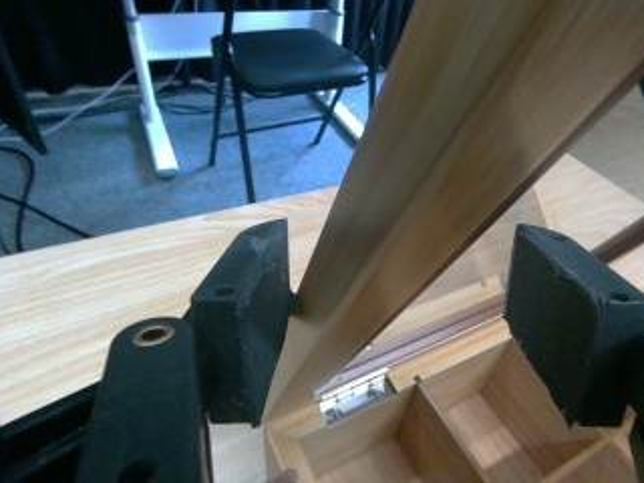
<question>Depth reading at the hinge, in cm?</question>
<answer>21.9</answer>
